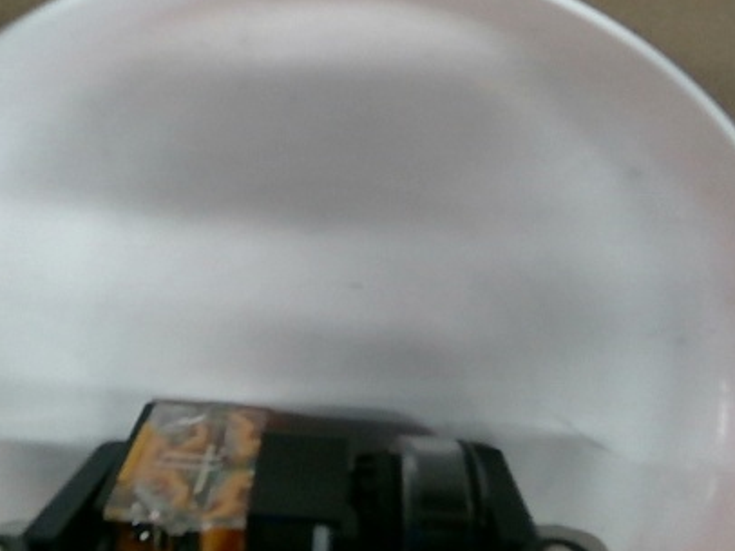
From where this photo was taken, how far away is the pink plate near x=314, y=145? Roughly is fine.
About 127 millimeters
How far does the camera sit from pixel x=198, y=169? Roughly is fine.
About 127 millimeters
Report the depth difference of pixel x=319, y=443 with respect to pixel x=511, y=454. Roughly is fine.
About -20 millimeters
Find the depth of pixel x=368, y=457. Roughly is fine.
About 136 millimeters
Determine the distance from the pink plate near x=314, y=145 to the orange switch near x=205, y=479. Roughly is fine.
About 61 millimeters
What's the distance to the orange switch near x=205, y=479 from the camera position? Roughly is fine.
About 123 millimeters
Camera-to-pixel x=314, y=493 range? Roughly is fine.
About 121 millimeters
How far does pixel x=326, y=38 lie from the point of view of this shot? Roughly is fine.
About 117 millimeters
